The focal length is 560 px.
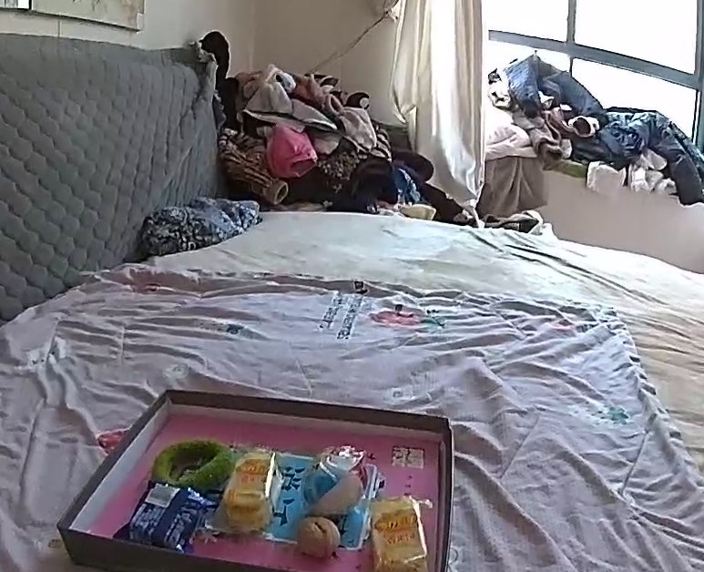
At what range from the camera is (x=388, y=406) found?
603mm

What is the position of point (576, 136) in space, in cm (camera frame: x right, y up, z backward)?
(114.7, 84.6, -271.5)

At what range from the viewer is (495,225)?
7.924 feet

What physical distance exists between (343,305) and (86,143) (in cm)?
76.1

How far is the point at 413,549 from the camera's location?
36.2 centimetres

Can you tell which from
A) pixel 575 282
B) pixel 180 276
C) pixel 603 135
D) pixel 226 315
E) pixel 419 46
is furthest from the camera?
pixel 603 135

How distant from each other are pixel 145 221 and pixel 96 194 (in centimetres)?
20.0

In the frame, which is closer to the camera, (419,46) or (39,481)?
(39,481)

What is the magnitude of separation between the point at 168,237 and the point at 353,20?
1.787 meters

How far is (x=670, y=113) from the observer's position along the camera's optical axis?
303.8 cm

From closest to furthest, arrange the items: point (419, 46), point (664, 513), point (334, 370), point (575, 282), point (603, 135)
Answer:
point (664, 513)
point (334, 370)
point (575, 282)
point (419, 46)
point (603, 135)

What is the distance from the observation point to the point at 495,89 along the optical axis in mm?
2778

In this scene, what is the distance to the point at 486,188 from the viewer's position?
8.766 feet

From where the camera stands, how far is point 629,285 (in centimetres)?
124.9

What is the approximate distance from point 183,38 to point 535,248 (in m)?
1.541

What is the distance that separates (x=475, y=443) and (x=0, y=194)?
36.90 inches

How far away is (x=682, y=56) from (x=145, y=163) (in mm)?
3246

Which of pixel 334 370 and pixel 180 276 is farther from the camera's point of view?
pixel 180 276

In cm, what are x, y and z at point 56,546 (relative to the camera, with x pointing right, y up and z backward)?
(-25.0, -20.1, -38.2)

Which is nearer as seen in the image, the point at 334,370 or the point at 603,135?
the point at 334,370

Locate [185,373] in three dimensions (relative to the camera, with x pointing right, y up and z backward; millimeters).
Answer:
(-204, -102, -658)

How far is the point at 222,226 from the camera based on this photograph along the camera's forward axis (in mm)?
1438

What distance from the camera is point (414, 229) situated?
1.642 metres
